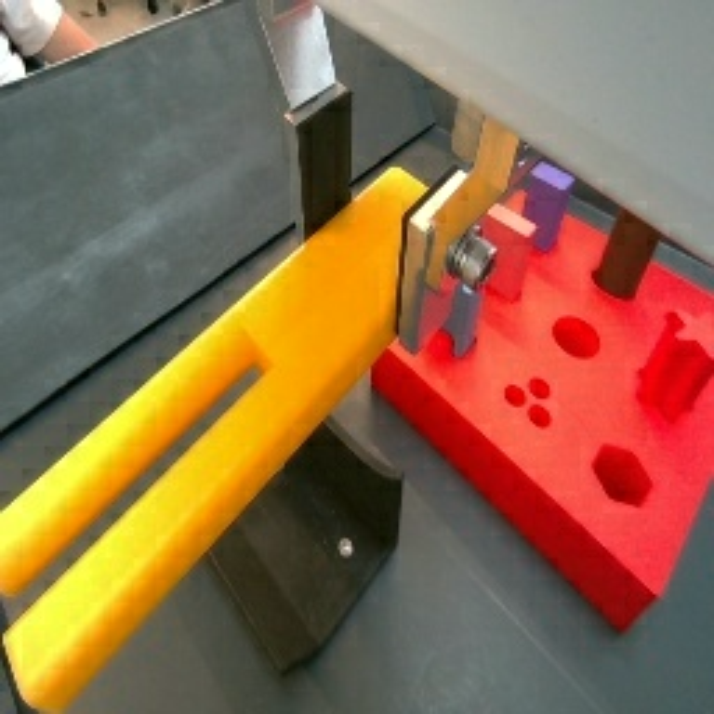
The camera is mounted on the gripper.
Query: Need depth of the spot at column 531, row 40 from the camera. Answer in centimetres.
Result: 6.4 centimetres.
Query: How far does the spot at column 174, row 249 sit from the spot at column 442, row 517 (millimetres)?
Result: 331 millimetres.
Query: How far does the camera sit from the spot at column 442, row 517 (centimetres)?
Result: 32.7 centimetres.
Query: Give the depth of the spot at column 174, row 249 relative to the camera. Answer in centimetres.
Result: 45.2 centimetres.
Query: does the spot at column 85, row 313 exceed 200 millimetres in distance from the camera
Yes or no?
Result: Yes.
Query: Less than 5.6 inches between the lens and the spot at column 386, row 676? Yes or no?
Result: No.
